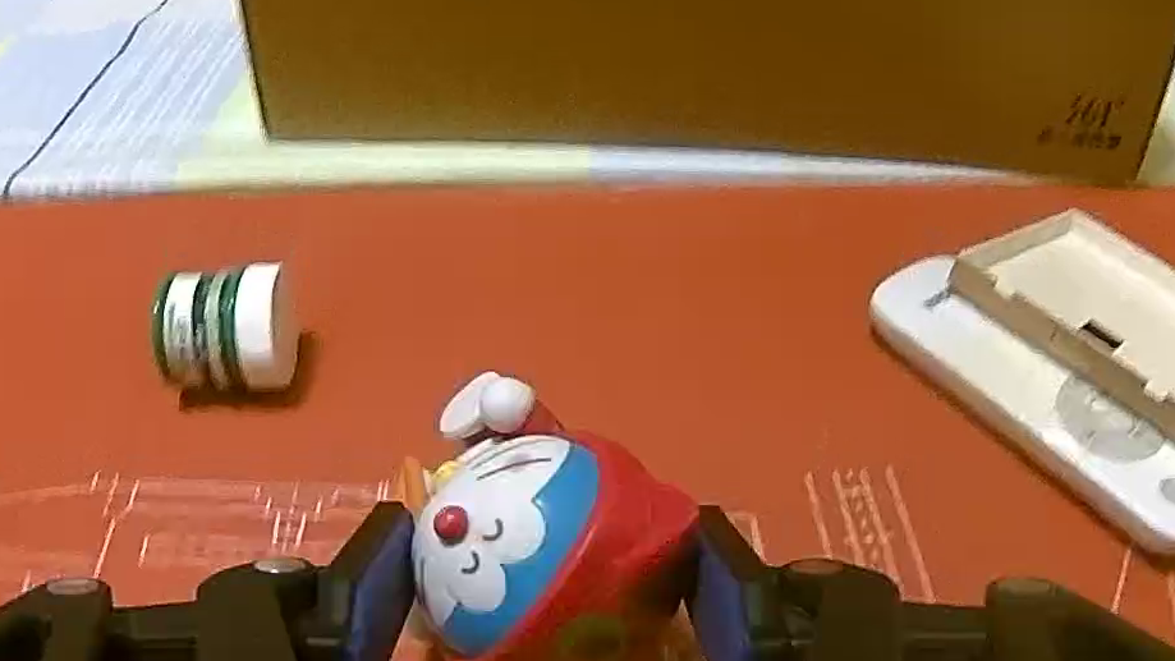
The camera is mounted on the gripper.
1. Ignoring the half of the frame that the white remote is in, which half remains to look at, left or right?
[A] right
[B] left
B
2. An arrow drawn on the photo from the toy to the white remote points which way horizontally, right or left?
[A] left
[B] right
B
